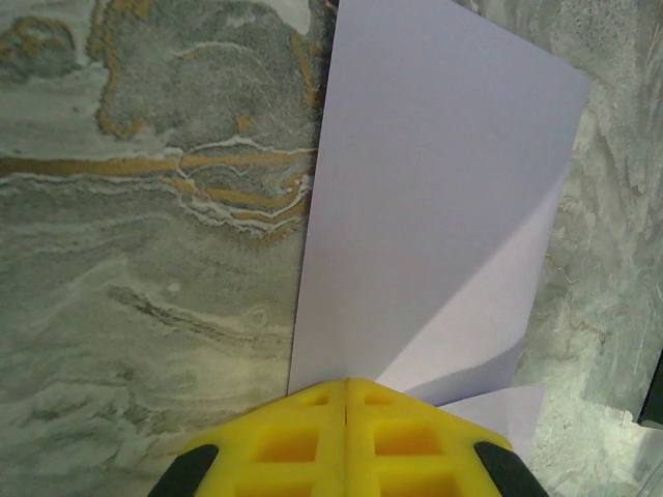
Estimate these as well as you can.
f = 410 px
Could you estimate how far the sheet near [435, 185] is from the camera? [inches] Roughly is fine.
Somewhere near 4 inches.

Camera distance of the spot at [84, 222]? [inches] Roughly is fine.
Approximately 2 inches.

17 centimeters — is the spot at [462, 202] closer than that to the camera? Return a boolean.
True

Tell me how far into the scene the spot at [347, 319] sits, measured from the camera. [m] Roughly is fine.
I'd estimate 0.09 meters.

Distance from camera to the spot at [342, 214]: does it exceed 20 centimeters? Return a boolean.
False

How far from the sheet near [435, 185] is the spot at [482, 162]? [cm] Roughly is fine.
Best guess: 2 centimeters.

